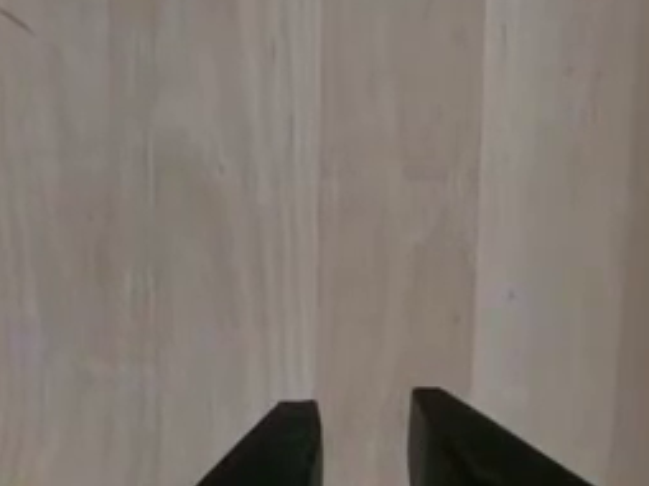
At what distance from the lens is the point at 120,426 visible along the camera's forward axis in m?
0.23

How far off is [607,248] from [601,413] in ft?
0.17

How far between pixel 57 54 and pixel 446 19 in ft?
0.36

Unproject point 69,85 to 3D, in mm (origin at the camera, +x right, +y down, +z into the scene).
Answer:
(-70, -43, 224)

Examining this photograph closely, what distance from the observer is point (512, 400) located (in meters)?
0.25

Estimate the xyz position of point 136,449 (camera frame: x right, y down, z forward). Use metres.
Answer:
(-0.056, 0.061, 0.235)

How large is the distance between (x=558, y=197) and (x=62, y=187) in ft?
0.47

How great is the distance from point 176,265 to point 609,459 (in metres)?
0.15

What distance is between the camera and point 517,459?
0.264 feet

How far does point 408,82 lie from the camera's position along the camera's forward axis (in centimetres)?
23.9

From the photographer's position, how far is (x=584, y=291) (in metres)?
0.25

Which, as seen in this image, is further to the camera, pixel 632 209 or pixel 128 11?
pixel 632 209

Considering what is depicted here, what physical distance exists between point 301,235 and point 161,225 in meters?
0.04

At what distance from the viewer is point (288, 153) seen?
235mm

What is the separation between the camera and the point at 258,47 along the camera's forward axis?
231 millimetres

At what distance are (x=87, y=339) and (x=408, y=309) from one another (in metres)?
0.09

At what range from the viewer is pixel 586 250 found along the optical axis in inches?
9.92

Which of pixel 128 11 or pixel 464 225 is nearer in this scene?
pixel 128 11

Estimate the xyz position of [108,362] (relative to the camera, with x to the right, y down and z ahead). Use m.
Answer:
(-0.063, 0.035, 0.232)

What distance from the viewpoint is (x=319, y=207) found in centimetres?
23.8
